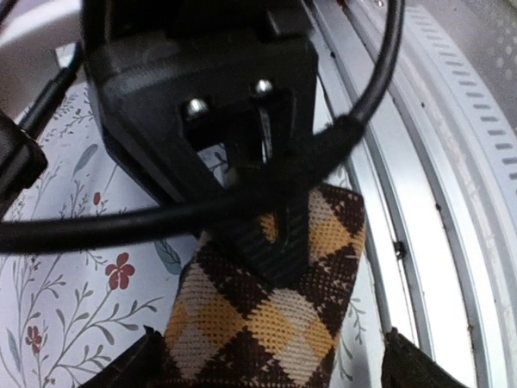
- My fingers vs the brown-and-tan argyle roll @ (251, 345): how far apart, left to right?
- Estimate: 0.6 centimetres left.
- To point my fingers straight at the brown-and-tan argyle roll @ (251, 345), up or down in my image?
- Up in the wrist-cam view.
